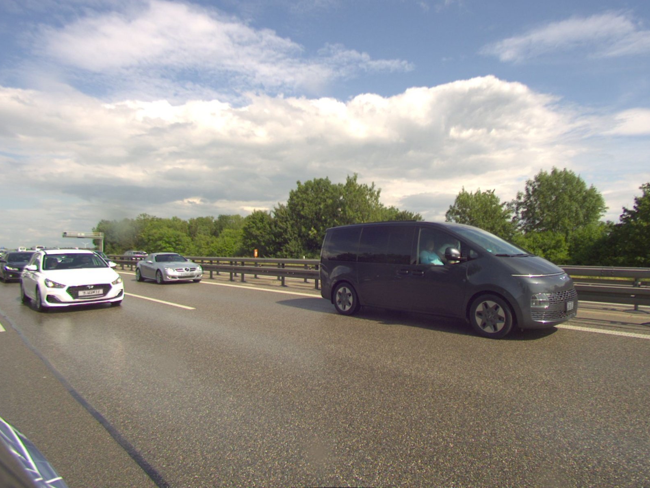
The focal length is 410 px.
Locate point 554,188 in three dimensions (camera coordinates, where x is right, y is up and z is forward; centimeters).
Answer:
(2035, 481, 3505)

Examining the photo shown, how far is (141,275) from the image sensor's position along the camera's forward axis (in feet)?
61.2

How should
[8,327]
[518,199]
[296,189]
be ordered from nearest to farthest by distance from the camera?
[8,327] → [518,199] → [296,189]

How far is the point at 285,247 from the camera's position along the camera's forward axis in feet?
183

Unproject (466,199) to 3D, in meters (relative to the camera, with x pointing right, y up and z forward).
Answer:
(12.93, 3.98, 36.56)

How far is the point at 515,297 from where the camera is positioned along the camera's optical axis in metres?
6.32

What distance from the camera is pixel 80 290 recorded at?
406 inches

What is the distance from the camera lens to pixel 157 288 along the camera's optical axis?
15.2 meters

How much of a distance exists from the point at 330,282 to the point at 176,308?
3975 mm

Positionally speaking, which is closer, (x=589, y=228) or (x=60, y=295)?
(x=60, y=295)

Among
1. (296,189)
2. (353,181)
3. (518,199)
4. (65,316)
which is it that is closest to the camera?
(65,316)

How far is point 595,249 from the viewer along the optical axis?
29300mm

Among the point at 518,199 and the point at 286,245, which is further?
the point at 286,245

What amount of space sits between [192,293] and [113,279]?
2.80 m

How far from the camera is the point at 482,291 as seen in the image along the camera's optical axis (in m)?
6.38

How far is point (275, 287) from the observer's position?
1543cm

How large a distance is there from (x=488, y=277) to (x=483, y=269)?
17cm

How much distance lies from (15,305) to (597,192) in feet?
129

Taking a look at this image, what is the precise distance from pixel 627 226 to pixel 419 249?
2604 cm

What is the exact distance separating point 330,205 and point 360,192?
5.03 meters

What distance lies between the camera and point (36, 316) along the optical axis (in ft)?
31.3

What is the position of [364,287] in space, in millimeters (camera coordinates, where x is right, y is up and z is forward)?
(805, -849, 8183)

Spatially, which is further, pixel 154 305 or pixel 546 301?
pixel 154 305
